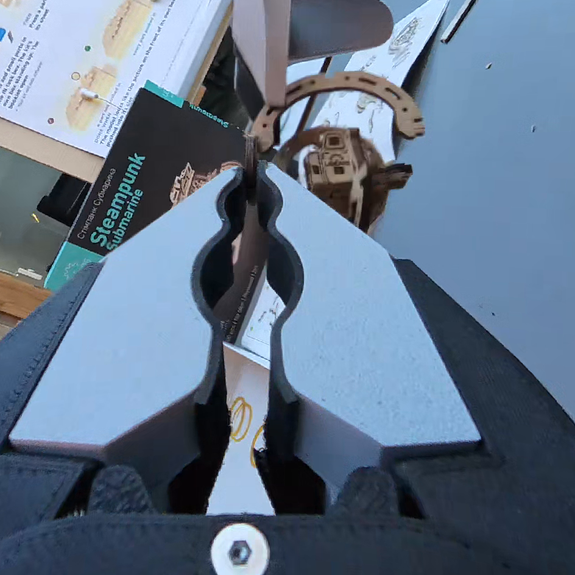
the point at x=326, y=365 distance from lens - 3.1 inches
the point at x=89, y=41 distance from viewpoint - 18.3 inches
more distant of the point at x=159, y=362 / the point at x=399, y=67 - The point at x=399, y=67
the point at x=298, y=23 depth value - 6.7 inches
lens-to-point at x=335, y=220 distance - 4.2 inches
